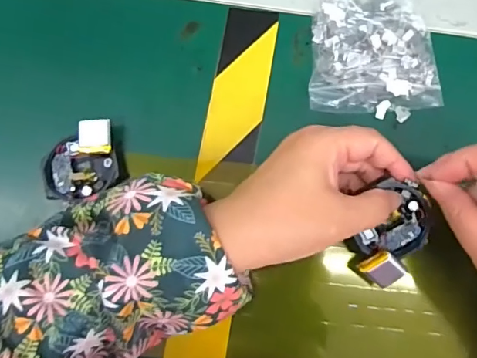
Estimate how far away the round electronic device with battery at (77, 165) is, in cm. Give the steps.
Edges: (82, 120), (82, 200)
Actual span ≈ 5.5 cm
Span in the image = 200 - 120 = 80 px
Focal length ≈ 460 px
Distance from the camera = focal length · actual span / span in the image = 460 · 5.5 / 80 = 31.6 cm
